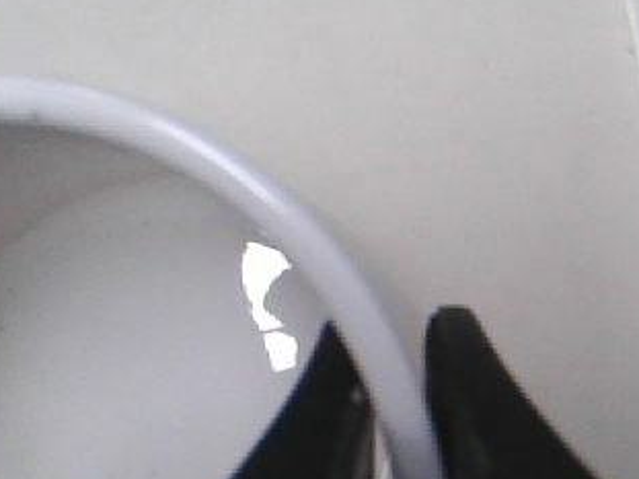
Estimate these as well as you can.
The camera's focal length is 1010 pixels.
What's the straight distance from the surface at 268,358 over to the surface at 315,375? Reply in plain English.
Taking depth into account, the surface at 268,358 and the surface at 315,375 are 7.9 centimetres apart.

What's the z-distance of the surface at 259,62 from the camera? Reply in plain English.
The distance between the camera and the surface at 259,62 comes out to 23.5 centimetres.

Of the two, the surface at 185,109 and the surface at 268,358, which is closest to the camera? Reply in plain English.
In the comparison between the surface at 185,109 and the surface at 268,358, the closer to the camera is the surface at 268,358.

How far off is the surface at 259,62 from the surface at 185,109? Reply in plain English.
Measured in 3D, the distance from the surface at 185,109 to the surface at 259,62 is 2.0 centimetres.

